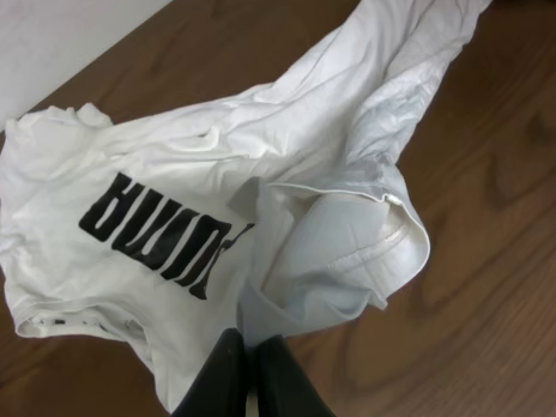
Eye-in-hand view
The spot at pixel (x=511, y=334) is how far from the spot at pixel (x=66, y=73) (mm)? 652 millimeters
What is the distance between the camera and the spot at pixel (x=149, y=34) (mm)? 597 millimeters
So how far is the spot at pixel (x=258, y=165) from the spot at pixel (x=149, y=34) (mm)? 326 millimeters
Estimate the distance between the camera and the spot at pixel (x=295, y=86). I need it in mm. 456 millimeters
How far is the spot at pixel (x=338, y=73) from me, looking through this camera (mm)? 452 millimeters
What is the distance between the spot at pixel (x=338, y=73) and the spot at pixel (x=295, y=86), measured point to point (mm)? 51 millimeters
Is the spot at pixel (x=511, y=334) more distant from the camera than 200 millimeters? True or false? True
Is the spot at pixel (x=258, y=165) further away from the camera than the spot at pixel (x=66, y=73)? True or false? False
